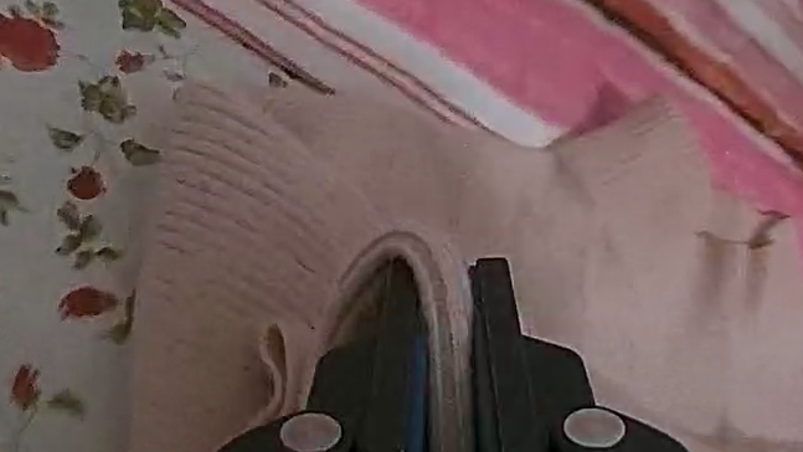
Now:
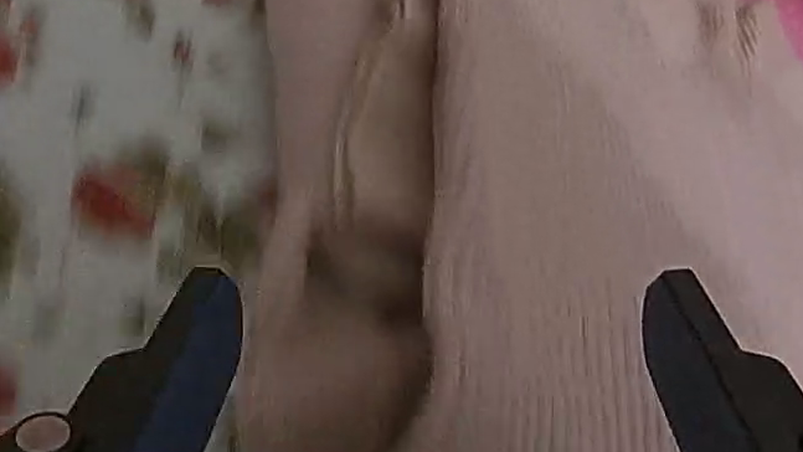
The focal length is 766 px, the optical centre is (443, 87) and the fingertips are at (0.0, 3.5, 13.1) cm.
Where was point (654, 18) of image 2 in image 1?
[649, 247]
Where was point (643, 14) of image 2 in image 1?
[636, 242]
